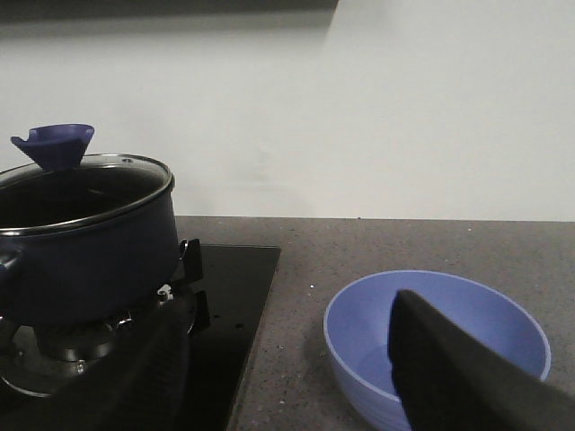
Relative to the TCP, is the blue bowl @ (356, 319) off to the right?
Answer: yep
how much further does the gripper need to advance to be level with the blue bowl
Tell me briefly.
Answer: Approximately 22.1 cm.
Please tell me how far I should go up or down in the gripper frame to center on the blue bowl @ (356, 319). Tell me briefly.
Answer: It's 15.3 cm down in the gripper's frame.
